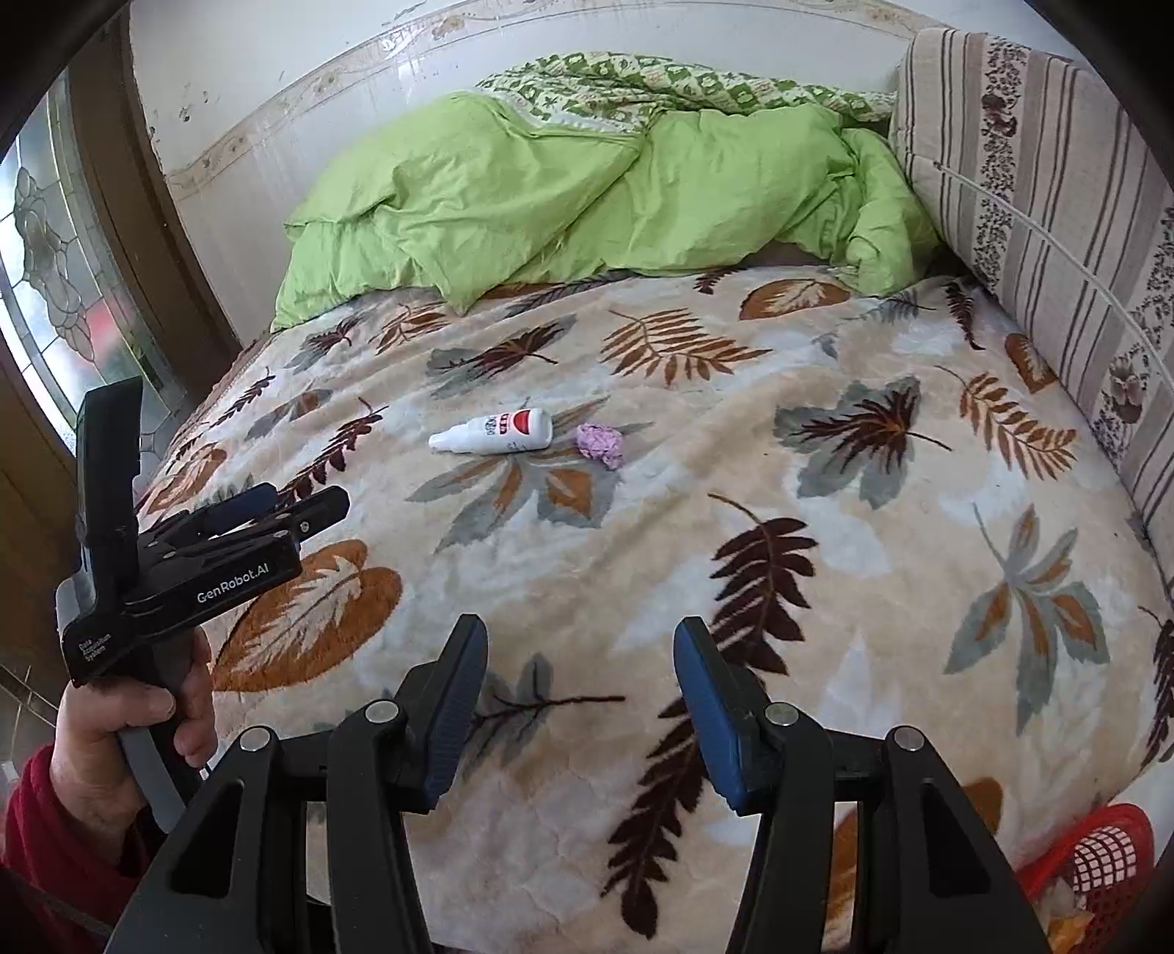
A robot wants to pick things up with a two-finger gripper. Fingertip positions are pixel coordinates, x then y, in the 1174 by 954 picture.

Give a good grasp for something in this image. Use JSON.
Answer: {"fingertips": [[580, 472], [619, 423]]}

